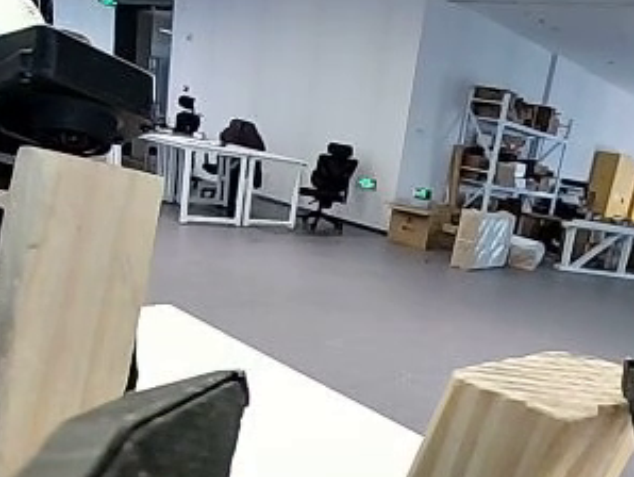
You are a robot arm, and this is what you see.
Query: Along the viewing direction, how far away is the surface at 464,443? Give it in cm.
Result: Approximately 9.2 centimetres
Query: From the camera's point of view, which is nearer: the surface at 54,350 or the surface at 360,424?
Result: The surface at 54,350
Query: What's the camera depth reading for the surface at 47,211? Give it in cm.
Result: Approximately 20.3 centimetres
